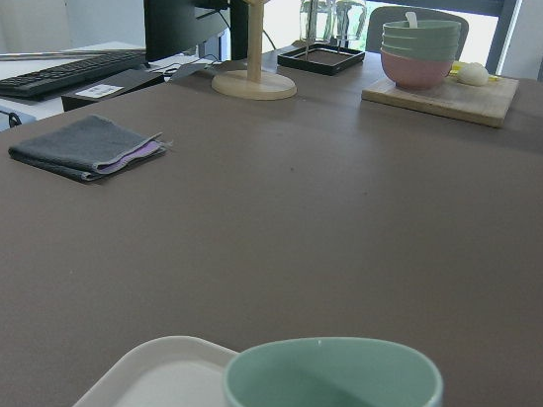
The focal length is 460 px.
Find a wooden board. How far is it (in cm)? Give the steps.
Location: (482, 105)
Opposite edges: (363, 97), (510, 103)
Size in the image = sqrt((510 - 363)^2 + (103 - 97)^2) = 147 px
Physical size: about 26.0 cm
Distance = focal length * physical size / size in the image = 460 * 26.0 / 147 = 81.4 cm
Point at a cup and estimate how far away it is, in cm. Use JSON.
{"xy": [316, 404], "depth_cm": 16.7}
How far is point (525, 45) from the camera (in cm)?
194.1
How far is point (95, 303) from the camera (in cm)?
31.8
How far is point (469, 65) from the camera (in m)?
0.902
